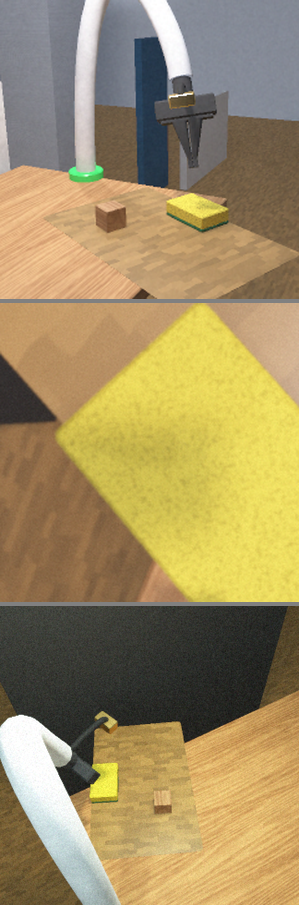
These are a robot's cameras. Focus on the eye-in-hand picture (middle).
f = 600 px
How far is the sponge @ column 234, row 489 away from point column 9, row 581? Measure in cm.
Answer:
94.2 cm
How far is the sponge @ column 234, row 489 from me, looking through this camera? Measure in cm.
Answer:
20.7 cm
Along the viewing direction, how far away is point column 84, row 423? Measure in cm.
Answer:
22.0 cm
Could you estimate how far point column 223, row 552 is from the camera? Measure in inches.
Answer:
8.3 in
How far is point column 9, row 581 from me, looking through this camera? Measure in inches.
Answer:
42.8 in
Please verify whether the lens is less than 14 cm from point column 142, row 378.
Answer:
no
